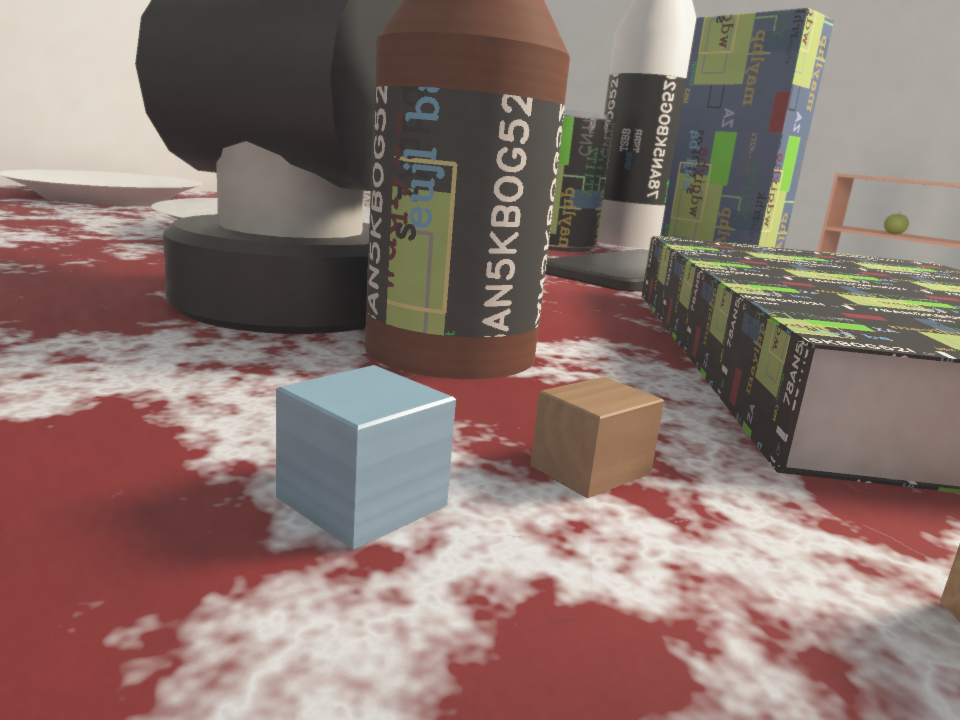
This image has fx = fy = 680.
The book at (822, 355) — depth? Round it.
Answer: 17 cm
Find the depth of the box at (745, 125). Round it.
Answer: 50 cm
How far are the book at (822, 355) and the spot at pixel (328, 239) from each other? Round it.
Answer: 19 cm
